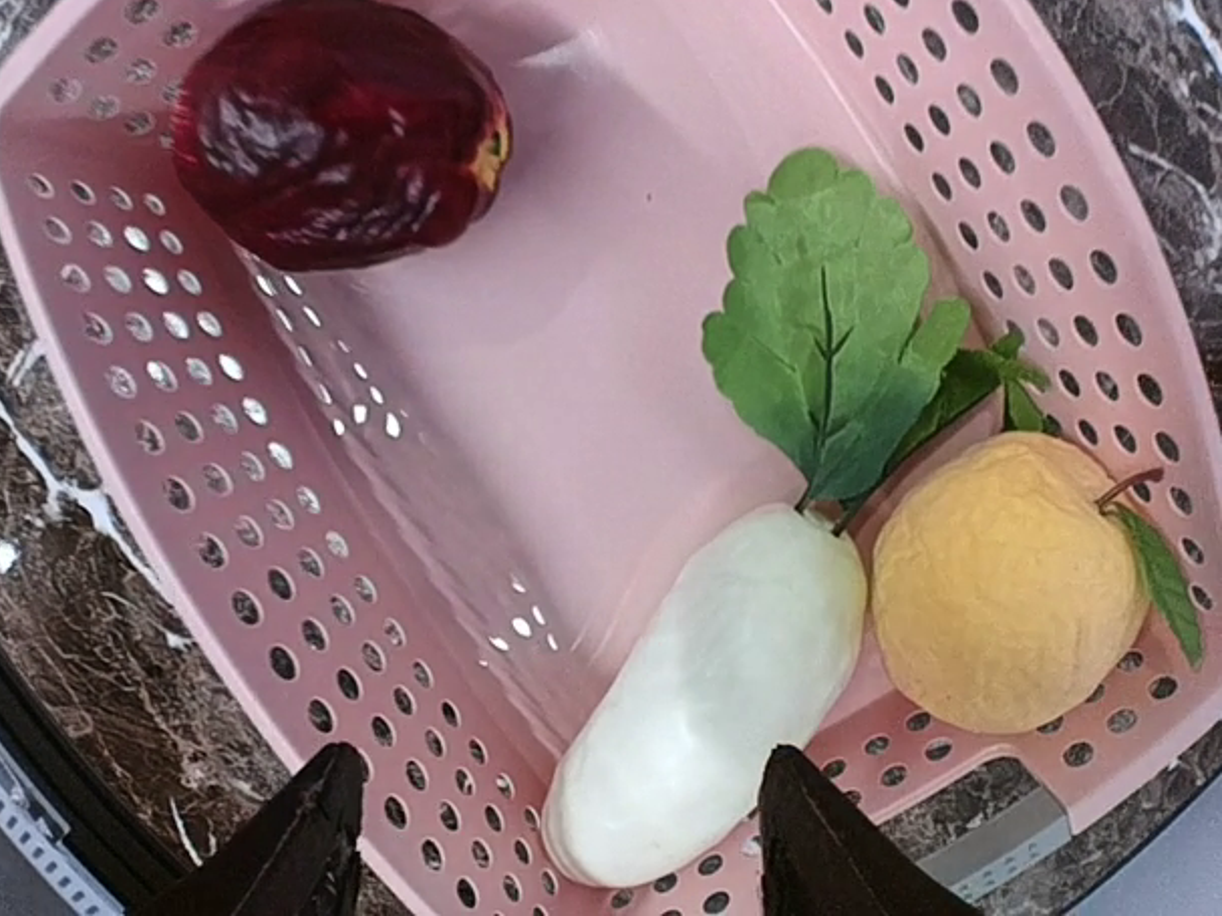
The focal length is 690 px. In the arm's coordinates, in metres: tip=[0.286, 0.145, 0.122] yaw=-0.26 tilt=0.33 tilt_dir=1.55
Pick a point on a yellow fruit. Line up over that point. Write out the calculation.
Yellow fruit: pixel (1009, 598)
Where the gripper would land: (592, 567)
Error right in the image ≈ 0.095 m
Error up in the image ≈ 0.012 m, after correcting for the viewing angle (in raw pixels, the point is below the landing spot)
Image right, in the arm's axes = (cos(yaw), sin(yaw)) = (cos(-0.26), sin(-0.26)) = (0.966, -0.257)
Image up, in the arm's axes = (-sin(yaw), cos(yaw)) = (0.257, 0.966)
Move = error right · image right + error up · image up = 0.095 · (0.966, -0.257) + 0.012 · (0.257, 0.966) = (0.095, -0.013) m
Goal = tip + move = (0.286, 0.145) + (0.095, -0.013) = (0.381, 0.132) m
Distance to move = √(0.095² + (-0.013)²) = 0.096 m
Lined up to begin with (within 0.02 m)? 0.096 ≥ 0.02, so no
